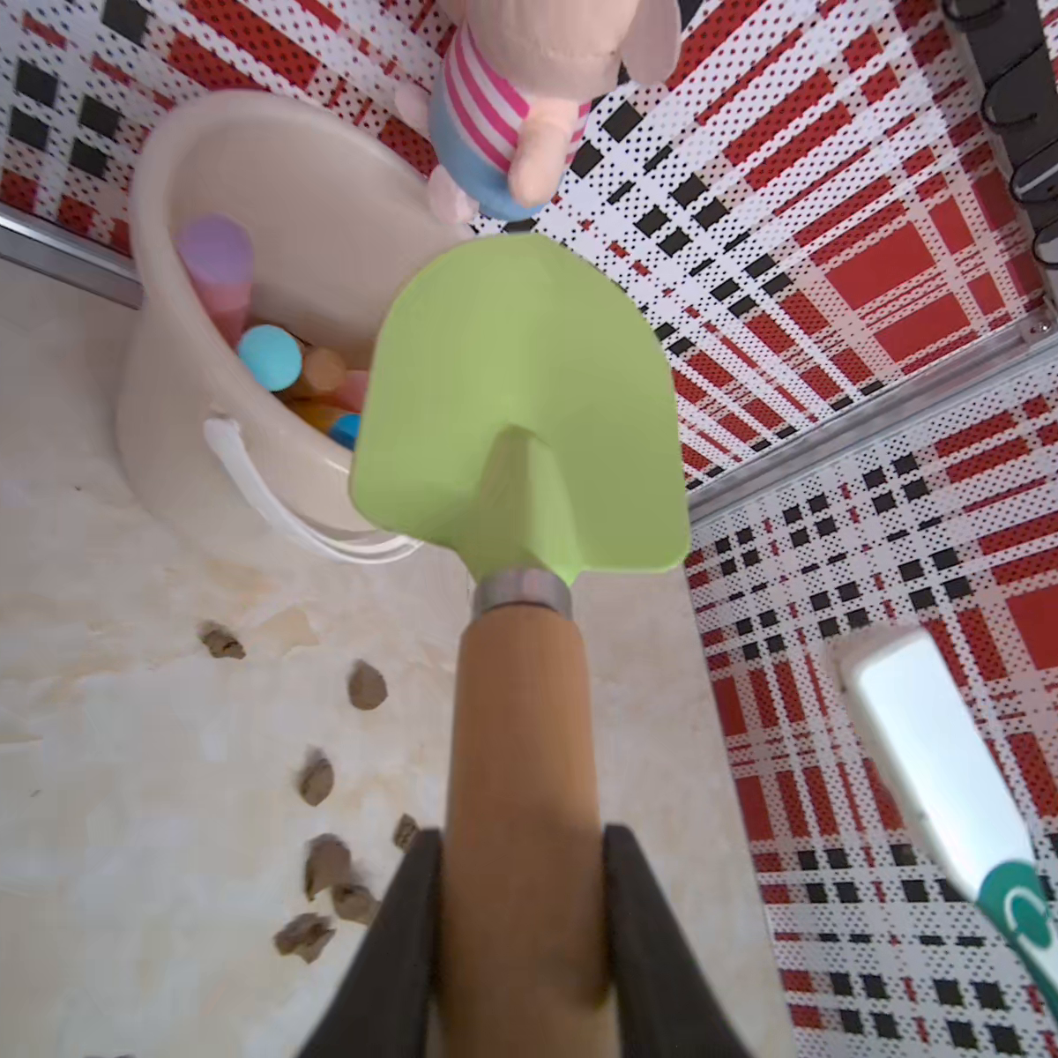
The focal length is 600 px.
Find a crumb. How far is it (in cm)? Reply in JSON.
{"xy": [364, 677], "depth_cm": 41.2}
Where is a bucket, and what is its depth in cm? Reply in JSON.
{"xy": [253, 156], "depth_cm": 29.8}
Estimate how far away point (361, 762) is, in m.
0.394
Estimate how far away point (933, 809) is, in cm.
21.0
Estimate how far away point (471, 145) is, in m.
0.292
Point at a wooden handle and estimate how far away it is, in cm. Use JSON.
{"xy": [523, 949], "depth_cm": 7.1}
